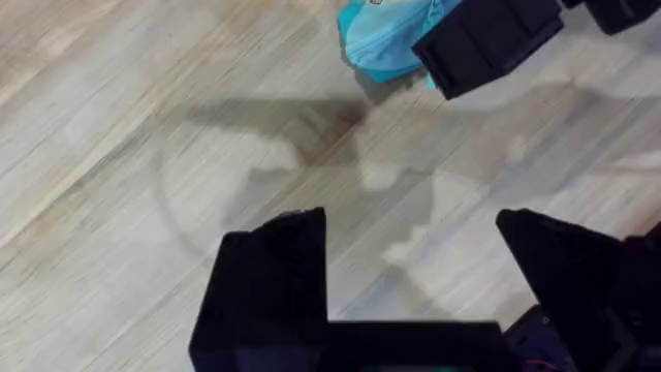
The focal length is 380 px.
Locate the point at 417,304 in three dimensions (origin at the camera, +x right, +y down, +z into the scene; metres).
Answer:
(0.098, 0.125, 0.411)

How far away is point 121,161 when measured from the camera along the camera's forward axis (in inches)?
14.29

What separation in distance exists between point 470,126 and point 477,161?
3.8 cm

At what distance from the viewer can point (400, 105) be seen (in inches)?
15.15

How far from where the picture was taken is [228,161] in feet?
1.228

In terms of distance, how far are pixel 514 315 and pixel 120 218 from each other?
434 mm

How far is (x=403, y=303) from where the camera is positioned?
1.343ft

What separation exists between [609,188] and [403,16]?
31.7 centimetres

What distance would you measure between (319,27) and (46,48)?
9.93 inches

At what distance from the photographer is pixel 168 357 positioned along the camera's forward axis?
390 millimetres

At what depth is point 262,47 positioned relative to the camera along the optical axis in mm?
364

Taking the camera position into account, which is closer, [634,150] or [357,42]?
[357,42]

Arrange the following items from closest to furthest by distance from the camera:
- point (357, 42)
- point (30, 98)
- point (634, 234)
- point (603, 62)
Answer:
point (357, 42) < point (30, 98) < point (603, 62) < point (634, 234)

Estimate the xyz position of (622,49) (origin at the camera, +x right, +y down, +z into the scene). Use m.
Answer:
(0.316, -0.151, 0.403)

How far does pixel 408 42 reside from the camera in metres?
0.319

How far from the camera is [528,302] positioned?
0.424m

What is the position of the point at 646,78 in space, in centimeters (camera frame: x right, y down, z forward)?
(34.7, -12.2, 40.9)

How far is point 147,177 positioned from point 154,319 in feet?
0.479

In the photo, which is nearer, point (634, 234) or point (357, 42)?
point (357, 42)

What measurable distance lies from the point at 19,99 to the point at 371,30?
327 mm

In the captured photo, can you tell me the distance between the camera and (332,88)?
1.235 ft

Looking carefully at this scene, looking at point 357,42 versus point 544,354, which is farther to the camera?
point 544,354

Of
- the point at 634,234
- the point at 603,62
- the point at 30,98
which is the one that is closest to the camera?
the point at 30,98
